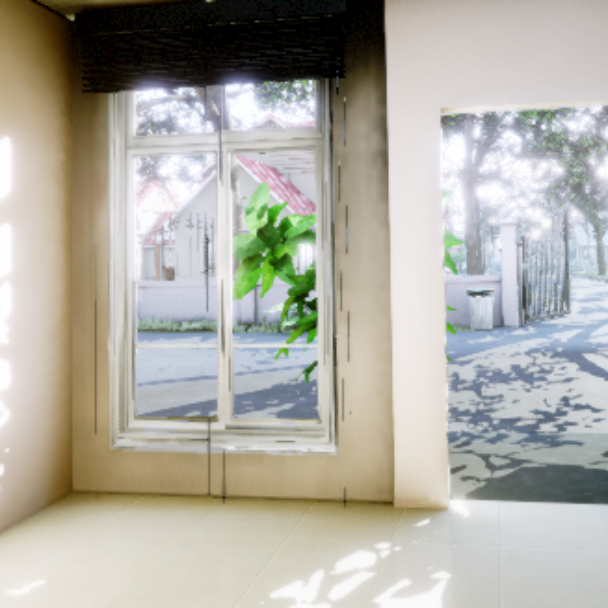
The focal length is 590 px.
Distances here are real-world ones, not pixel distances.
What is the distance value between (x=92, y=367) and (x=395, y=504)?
6.27 feet

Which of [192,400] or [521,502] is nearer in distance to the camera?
[521,502]

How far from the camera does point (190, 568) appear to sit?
283 cm

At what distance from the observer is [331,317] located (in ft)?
10.8

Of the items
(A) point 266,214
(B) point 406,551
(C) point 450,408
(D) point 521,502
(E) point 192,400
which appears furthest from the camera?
(E) point 192,400

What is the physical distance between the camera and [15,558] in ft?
10.2

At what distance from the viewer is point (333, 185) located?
127 inches

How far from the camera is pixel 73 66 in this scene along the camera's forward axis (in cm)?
371

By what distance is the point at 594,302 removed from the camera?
65.3ft

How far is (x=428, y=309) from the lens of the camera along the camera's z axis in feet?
10.2

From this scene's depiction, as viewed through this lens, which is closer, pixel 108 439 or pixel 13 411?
pixel 13 411

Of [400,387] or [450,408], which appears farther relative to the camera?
[450,408]

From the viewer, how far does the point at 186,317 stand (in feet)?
54.0

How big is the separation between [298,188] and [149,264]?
2905 cm

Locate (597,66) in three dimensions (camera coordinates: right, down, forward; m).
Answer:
(1.50, -1.22, 2.71)

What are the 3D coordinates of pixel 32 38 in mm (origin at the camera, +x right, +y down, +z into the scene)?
(-1430, -1461, 3425)

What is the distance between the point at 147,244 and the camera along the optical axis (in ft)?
190

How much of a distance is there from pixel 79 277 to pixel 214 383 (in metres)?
5.11

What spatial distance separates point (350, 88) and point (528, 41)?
988 mm

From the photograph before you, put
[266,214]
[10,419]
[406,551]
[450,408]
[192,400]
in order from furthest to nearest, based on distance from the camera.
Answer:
1. [192,400]
2. [450,408]
3. [266,214]
4. [10,419]
5. [406,551]

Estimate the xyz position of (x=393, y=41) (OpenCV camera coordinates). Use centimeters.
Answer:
(48, -142, 304)

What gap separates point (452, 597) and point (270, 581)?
0.75 meters

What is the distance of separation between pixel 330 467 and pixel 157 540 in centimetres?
89
